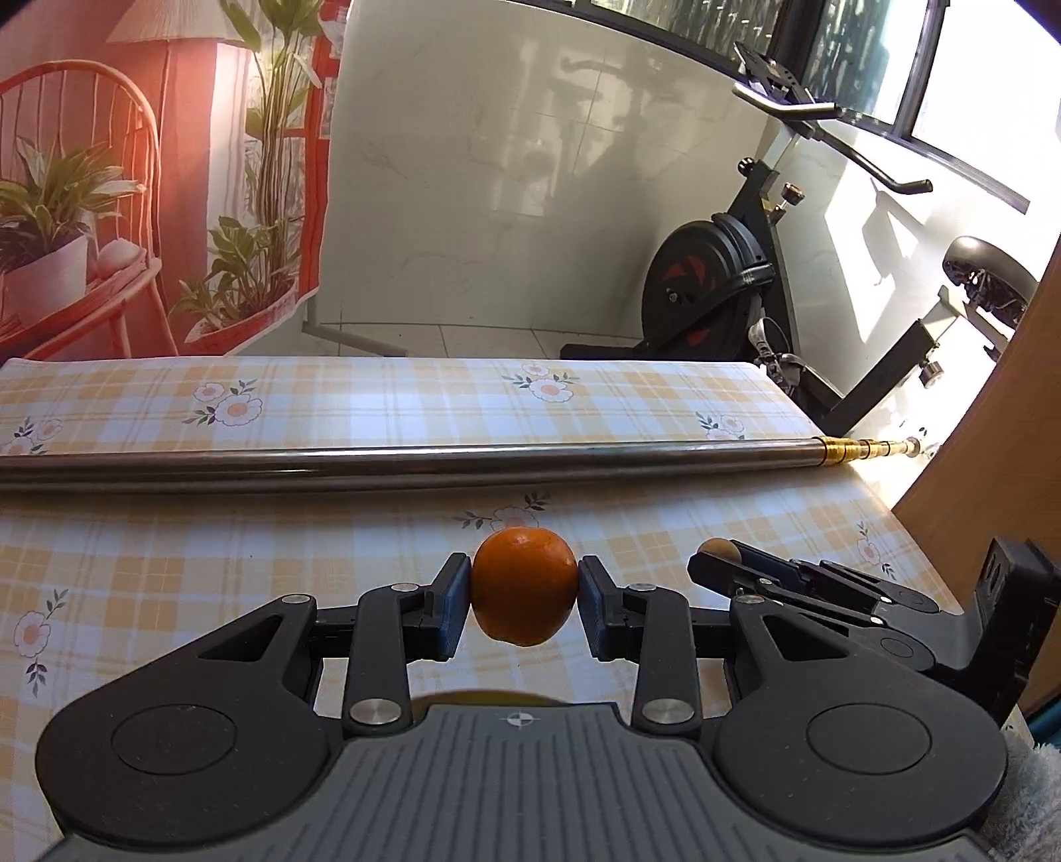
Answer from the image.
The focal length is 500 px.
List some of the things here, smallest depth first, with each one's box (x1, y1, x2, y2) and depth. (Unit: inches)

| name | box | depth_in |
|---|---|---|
| metal pole | [0, 437, 920, 495] | 11.9 |
| green potted plant | [172, 0, 324, 355] | 32.8 |
| black exercise bike | [560, 42, 1036, 436] | 42.5 |
| metal pole | [302, 296, 409, 358] | 45.3 |

